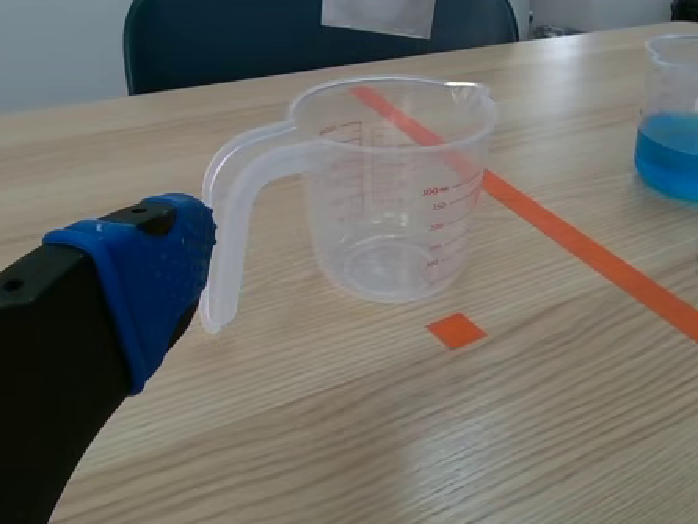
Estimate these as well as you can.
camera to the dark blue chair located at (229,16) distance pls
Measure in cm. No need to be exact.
around 65 centimeters
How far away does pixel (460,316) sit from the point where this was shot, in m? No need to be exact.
around 0.29 meters
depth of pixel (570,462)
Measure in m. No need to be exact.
around 0.22 meters
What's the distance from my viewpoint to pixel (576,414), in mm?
around 234 millimeters
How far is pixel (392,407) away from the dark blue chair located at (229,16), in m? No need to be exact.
around 0.54 meters
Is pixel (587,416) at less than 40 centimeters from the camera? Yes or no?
yes
